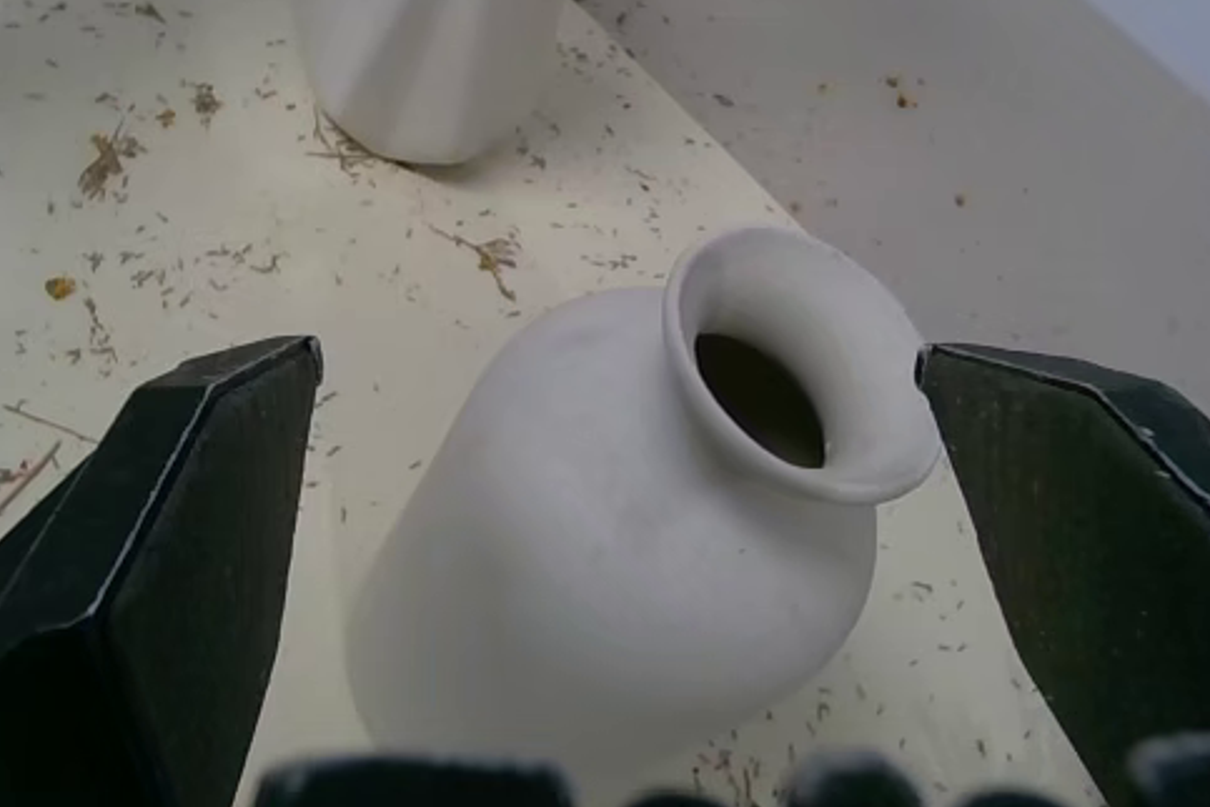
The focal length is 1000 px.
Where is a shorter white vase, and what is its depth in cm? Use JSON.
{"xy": [625, 557], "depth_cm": 13.8}
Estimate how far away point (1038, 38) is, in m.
0.559
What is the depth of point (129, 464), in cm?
7.0
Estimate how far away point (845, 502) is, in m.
0.126
